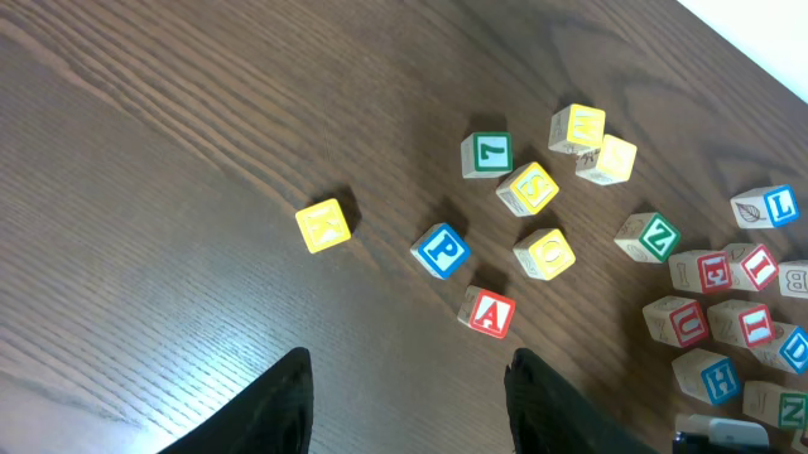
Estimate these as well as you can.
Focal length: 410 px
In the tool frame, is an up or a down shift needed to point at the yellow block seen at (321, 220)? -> In the gripper's frame, pointing straight at the yellow block seen at (321, 220) requires the gripper to move down.
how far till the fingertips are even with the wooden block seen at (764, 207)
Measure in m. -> Approx. 0.246 metres.
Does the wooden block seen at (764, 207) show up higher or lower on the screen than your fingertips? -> The wooden block seen at (764, 207) is higher in the picture.
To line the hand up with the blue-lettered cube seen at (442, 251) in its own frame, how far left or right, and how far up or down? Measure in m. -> It's 0.026 metres right and 0.073 metres down in the gripper's frame.
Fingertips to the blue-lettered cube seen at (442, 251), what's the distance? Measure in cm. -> Approximately 20.2 centimetres.
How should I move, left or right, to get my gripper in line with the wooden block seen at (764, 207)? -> The answer is right.
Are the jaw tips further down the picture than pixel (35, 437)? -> No.
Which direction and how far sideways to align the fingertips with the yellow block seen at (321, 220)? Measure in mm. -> Best guess: 58 millimetres left.
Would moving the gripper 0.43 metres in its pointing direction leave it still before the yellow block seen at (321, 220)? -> No
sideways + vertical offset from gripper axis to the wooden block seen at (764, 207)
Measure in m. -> The alignment correction needed for the wooden block seen at (764, 207) in the gripper's own frame is 0.303 metres right and 0.064 metres down.
